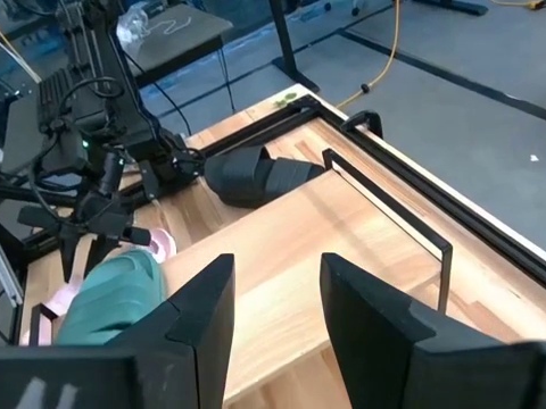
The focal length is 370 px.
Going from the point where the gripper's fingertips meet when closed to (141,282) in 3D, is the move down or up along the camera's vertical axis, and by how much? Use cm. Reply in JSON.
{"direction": "down", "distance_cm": 6.0}

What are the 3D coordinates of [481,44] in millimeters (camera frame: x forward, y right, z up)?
(2670, 1449, 1115)

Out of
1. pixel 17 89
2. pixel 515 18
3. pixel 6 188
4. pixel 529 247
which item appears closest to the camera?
pixel 529 247

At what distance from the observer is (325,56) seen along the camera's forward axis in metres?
3.21

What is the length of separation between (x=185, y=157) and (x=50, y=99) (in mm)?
806

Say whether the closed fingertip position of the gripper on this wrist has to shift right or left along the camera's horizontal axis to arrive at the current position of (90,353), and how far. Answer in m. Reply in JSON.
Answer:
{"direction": "left", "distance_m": 0.020}

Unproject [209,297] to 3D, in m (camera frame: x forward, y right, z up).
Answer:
(0.074, -0.013, -0.019)

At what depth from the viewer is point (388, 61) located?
284.4cm

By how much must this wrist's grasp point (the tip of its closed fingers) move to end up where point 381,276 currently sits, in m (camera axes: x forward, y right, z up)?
(0.261, 0.103, -0.052)

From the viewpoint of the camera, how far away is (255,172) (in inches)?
25.39

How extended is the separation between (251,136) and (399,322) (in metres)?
0.82

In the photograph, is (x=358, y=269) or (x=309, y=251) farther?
(x=309, y=251)

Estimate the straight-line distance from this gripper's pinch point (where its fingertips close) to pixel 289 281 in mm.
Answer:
293

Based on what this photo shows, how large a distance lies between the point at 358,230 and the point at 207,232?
35.5 centimetres

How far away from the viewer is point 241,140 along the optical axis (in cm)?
87.2

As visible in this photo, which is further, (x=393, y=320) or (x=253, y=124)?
(x=253, y=124)

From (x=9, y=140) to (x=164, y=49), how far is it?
622 millimetres

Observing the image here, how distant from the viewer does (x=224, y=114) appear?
114.70 inches

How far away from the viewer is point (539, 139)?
1897 mm

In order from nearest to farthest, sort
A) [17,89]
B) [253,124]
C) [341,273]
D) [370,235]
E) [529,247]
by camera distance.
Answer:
[341,273] → [370,235] → [529,247] → [253,124] → [17,89]

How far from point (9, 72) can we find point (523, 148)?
4.02 meters

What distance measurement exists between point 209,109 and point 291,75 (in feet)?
2.42

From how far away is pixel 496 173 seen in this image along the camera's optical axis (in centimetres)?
181.5

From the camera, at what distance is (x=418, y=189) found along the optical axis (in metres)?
0.64

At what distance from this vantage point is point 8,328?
2.116 feet

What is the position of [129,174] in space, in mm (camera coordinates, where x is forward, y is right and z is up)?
(905, -362, 76)

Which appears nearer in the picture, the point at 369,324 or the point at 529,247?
the point at 369,324
